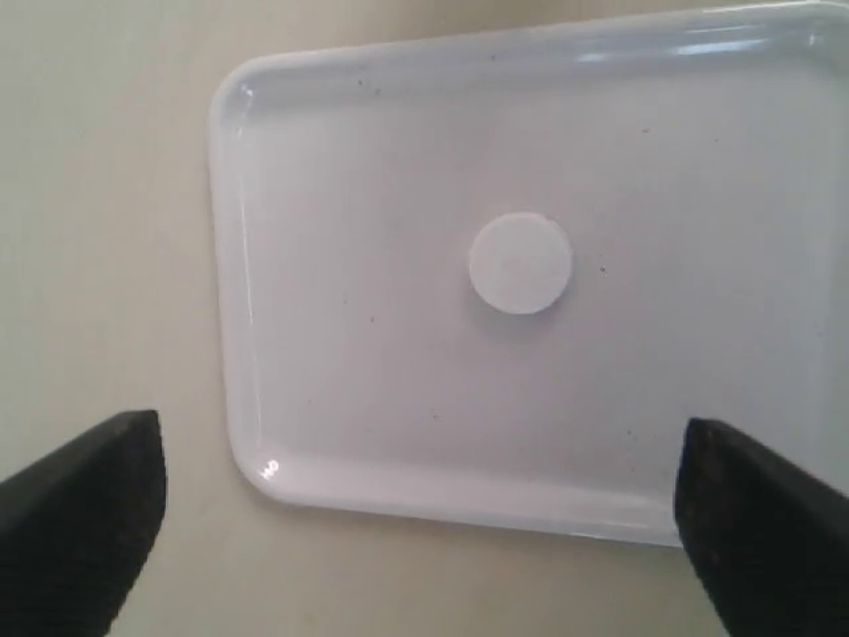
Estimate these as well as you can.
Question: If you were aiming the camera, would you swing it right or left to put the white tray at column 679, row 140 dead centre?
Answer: Right

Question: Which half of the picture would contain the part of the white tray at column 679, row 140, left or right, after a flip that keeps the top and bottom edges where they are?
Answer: Left

